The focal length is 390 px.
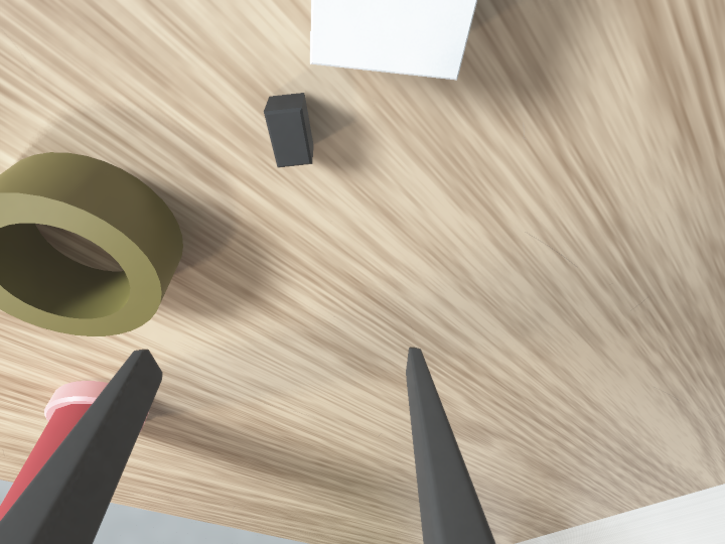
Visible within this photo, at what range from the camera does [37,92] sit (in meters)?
0.208

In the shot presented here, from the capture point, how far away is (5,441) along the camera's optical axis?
443mm

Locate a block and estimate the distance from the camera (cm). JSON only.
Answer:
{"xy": [289, 129], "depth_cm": 20.2}

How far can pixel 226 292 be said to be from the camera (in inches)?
12.31

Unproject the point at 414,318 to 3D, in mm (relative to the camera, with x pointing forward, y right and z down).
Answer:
(349, 47, 42)

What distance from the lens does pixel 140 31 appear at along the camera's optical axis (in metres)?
0.193

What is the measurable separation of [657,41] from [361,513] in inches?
29.23

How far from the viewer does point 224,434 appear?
46.5cm

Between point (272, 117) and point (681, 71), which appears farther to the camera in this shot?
point (681, 71)

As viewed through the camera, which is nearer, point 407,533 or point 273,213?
point 273,213

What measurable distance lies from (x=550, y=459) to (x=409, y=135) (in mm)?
561

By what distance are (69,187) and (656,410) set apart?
648 mm

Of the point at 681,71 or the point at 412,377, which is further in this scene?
the point at 681,71

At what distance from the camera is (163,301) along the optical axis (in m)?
0.315

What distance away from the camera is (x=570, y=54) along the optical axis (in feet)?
0.698

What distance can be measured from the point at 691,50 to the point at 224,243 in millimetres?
310

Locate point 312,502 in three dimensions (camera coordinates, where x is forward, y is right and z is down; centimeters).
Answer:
(63.0, -8.2, 37.6)

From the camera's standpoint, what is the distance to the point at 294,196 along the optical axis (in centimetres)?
25.9
